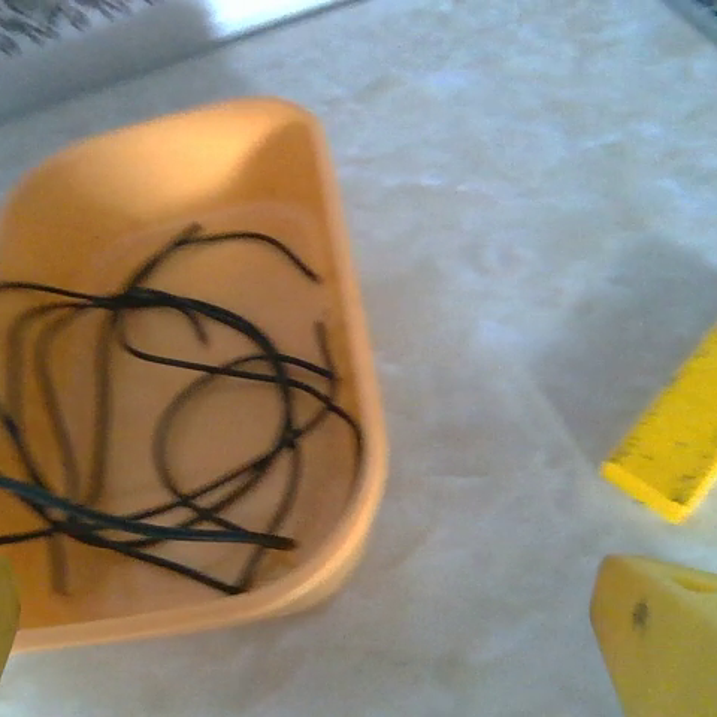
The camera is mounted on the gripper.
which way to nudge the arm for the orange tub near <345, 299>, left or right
right
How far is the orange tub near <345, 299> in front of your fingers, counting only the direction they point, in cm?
12.6
